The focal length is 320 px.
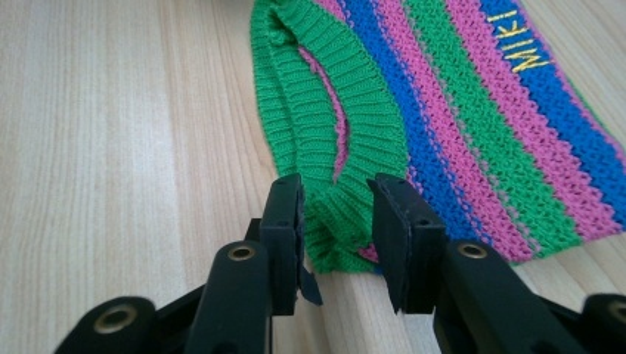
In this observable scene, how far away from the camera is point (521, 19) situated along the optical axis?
14.1cm

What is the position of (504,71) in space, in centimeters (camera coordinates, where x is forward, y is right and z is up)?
(13.5, 8.1, 4.5)

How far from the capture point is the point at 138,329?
5.2cm

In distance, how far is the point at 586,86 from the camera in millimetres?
173

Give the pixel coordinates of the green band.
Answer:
[325,139]

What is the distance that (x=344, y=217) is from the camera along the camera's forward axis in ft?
0.33

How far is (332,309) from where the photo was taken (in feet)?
0.39

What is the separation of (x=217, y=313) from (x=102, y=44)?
16.4cm

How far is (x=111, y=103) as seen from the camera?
0.15 metres

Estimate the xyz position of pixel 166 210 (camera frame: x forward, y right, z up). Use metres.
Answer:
(0.129, -0.059, -0.013)

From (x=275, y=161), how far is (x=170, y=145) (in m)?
0.05

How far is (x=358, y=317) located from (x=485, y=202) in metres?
0.06

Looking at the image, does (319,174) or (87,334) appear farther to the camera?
(319,174)

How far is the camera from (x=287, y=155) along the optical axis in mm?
127

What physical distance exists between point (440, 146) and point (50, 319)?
157mm

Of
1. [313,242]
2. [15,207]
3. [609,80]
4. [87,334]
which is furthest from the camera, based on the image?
[609,80]

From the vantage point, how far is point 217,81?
0.15m

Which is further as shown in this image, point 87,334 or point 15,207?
point 15,207
